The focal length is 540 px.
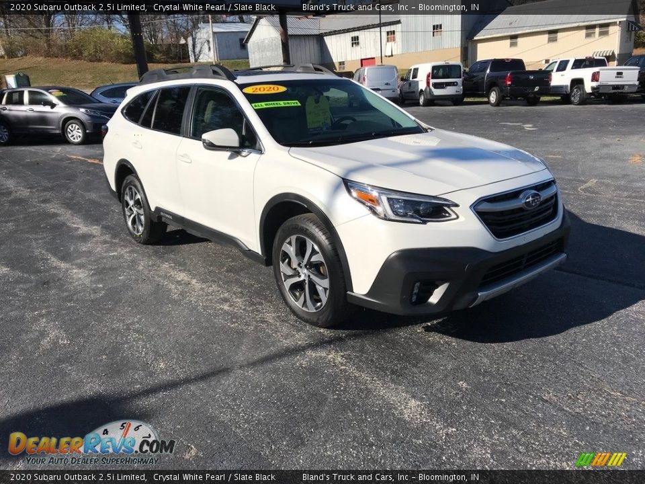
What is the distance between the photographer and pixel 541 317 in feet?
12.5

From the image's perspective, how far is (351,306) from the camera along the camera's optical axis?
3.55 m

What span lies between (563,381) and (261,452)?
1.72 meters

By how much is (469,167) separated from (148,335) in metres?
2.50

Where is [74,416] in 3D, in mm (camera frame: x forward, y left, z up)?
(2957, 1346, -948)

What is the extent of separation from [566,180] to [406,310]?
552 cm

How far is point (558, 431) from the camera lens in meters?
2.67

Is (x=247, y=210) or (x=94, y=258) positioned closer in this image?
(x=247, y=210)

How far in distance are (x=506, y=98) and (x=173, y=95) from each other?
20.3 metres

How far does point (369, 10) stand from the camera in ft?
161

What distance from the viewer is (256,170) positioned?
395 centimetres

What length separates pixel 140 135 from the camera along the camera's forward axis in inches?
215

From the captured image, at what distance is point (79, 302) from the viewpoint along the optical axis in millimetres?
4484

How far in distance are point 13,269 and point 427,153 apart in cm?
419

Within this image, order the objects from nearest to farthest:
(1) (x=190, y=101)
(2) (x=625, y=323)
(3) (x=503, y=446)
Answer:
(3) (x=503, y=446), (2) (x=625, y=323), (1) (x=190, y=101)

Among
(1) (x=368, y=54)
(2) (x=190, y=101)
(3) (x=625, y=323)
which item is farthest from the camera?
(1) (x=368, y=54)

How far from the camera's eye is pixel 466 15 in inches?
1665

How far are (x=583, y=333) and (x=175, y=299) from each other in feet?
10.0

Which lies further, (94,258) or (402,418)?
(94,258)

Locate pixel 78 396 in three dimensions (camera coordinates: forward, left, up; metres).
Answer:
(3.13, 1.40, -0.89)

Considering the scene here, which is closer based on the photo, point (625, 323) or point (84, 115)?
point (625, 323)

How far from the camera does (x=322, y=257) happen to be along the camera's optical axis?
11.4 ft

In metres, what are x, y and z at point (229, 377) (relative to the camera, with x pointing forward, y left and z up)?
(3.28, 0.56, -0.82)
